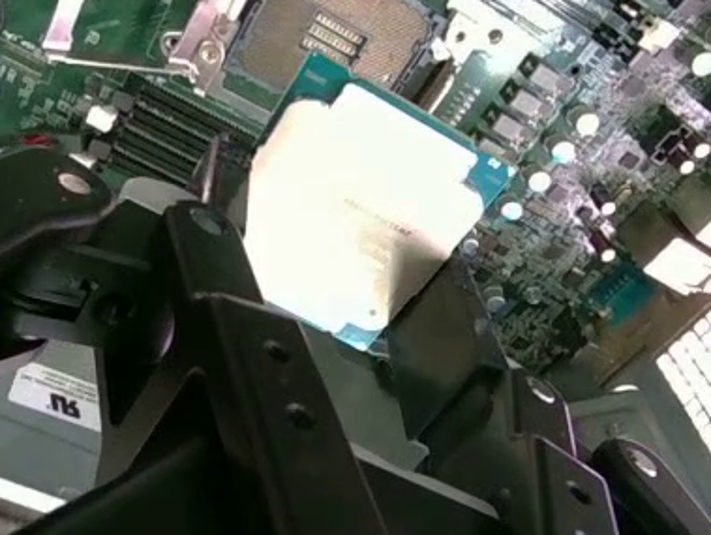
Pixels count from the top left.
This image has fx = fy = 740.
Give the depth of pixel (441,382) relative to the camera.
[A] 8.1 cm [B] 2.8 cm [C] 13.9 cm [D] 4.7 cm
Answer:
[C]
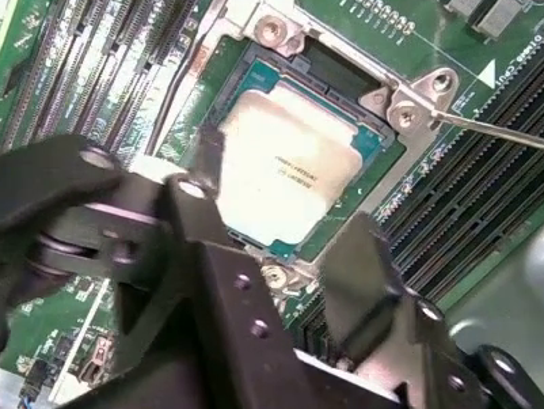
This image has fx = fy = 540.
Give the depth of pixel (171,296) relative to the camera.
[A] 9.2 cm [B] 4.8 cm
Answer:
[A]
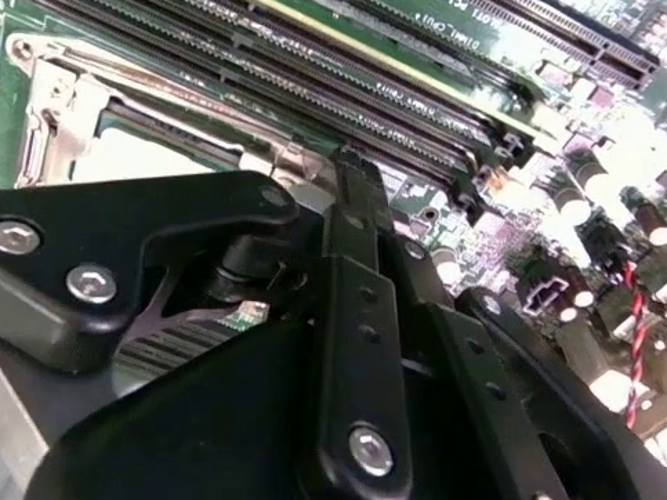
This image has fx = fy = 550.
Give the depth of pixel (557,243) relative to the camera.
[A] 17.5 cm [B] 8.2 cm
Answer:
[A]
